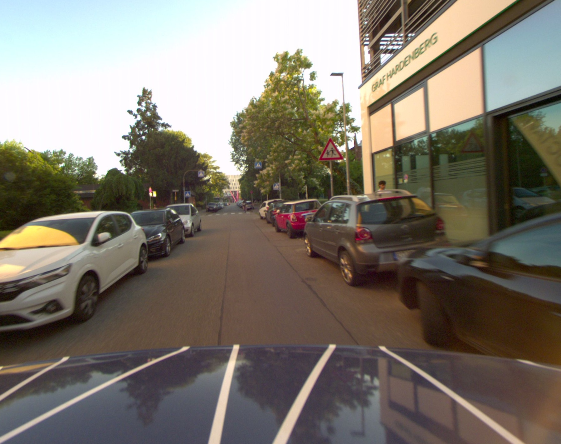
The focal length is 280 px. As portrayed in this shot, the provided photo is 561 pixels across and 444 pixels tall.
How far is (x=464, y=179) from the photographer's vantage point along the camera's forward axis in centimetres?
5093

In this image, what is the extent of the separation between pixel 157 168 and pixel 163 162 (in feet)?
5.14

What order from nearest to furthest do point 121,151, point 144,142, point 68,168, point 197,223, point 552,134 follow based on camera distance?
1. point 552,134
2. point 197,223
3. point 121,151
4. point 144,142
5. point 68,168

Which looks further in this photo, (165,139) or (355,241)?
(165,139)

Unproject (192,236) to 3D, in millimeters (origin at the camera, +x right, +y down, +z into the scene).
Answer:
(-4128, 703, 12694)

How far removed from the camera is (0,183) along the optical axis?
828 centimetres

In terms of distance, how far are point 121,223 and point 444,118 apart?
27.0 ft

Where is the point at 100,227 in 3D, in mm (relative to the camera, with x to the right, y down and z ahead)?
(-3227, 108, 4634)

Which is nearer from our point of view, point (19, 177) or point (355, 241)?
point (355, 241)

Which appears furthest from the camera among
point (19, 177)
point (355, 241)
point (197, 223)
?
point (197, 223)

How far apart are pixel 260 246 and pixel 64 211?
8.43m

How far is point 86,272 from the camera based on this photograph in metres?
3.69

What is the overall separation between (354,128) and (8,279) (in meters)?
20.3

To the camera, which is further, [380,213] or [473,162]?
[473,162]

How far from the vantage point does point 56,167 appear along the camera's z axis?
57.0 m

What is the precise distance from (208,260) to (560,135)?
775 centimetres

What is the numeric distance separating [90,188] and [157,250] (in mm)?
51842

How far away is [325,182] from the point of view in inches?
1813

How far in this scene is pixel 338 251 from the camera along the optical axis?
539 cm

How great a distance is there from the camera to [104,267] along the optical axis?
4.30 metres

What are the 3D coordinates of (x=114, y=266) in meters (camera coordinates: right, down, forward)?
(-2.94, 0.79, 4.64)

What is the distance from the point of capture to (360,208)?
519cm

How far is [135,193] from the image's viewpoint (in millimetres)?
32617
